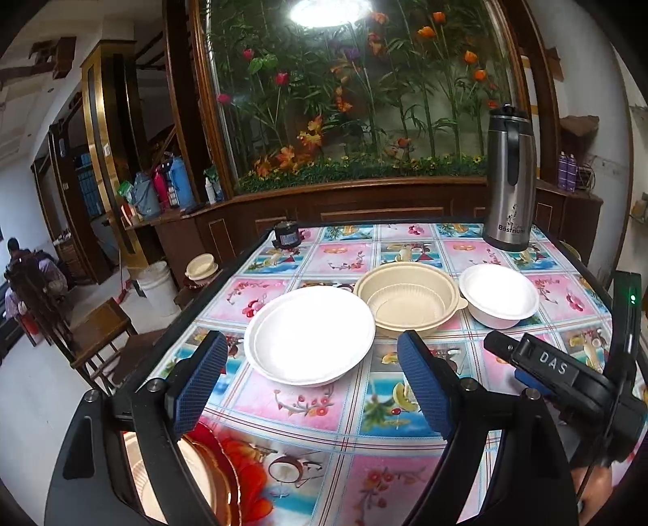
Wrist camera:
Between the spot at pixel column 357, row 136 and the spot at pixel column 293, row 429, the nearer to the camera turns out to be the spot at pixel column 293, row 429.
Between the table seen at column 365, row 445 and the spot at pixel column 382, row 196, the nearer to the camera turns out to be the table seen at column 365, row 445.
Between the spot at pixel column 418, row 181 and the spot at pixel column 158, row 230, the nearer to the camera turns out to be the spot at pixel column 418, row 181.
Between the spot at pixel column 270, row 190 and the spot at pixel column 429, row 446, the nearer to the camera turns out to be the spot at pixel column 429, row 446.
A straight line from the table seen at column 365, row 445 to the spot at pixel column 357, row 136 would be 132.3 cm long.
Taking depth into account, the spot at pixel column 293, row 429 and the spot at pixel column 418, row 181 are 122.2 cm apart.
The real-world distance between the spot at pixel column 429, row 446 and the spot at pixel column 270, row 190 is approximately 140.0 cm.
